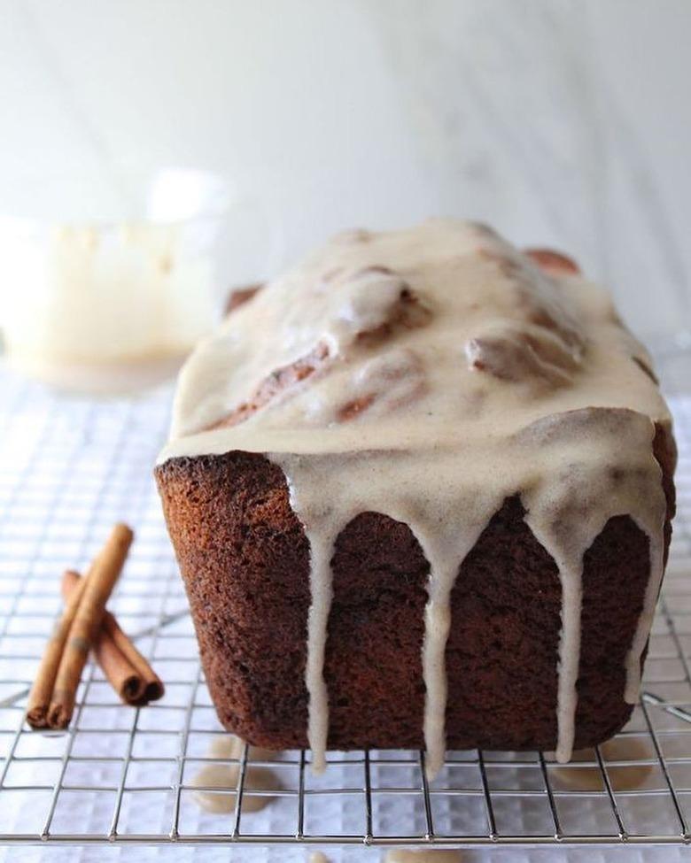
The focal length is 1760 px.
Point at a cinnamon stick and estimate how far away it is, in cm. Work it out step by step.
Location: (87, 623)
Opposite edges: (51, 728), (122, 524)
Apparent size = √((122 − 51)² + (728 − 524)²) = 216 px
Physical size ≈ 5.7 cm
Depth = focal length × physical size / apparent size = 1760 × 5.7 / 216 = 46.4 cm
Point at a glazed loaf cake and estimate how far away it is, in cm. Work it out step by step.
Location: (422, 498)
Opposite edges: (426, 224), (430, 773)
Apparent size = √((430 − 426)² + (773 − 224)²) = 549 px
Physical size ≈ 12.8 cm
Depth = focal length × physical size / apparent size = 1760 × 12.8 / 549 = 41.0 cm
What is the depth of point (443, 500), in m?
0.387
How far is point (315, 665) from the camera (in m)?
0.410
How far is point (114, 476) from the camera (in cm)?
58.0
